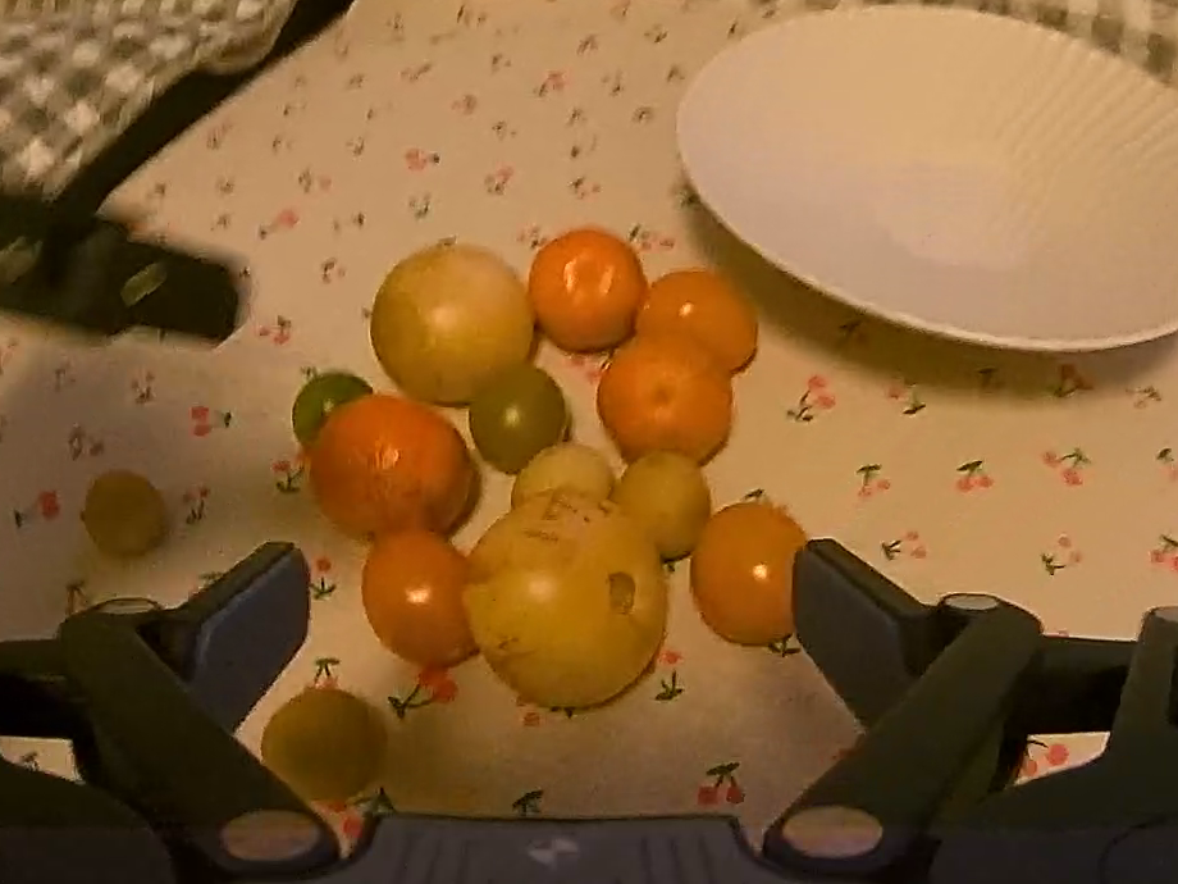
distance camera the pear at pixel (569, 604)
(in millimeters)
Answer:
It's roughly 209 millimeters from the lens.
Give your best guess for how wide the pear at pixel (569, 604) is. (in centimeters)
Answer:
My estimate is 5.0 centimeters.
